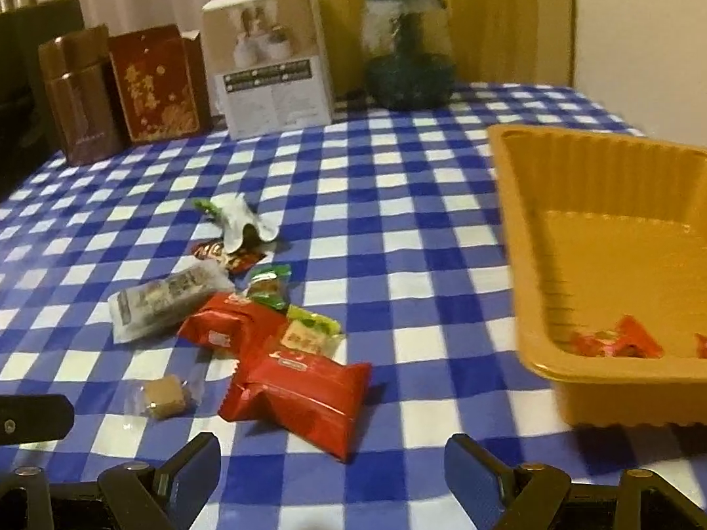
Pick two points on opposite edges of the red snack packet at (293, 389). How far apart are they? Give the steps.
Physical span ≈ 6.2 cm
Opposite edges: (236, 369), (358, 413)
Span in pixels = √((358 − 236)² + (413 − 369)²) = 130 px
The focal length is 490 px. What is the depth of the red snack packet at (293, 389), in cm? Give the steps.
Distance = focal length × physical span ÷ span in pixels = 490 × 6.2 ÷ 130 = 23.4 cm
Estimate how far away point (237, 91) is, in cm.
55.2
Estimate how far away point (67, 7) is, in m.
0.782
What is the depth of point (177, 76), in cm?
56.2
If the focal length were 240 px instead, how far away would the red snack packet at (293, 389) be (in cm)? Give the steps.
Distance = focal length × physical span ÷ span in pixels = 240 × 6.2 ÷ 130 = 11.4 cm
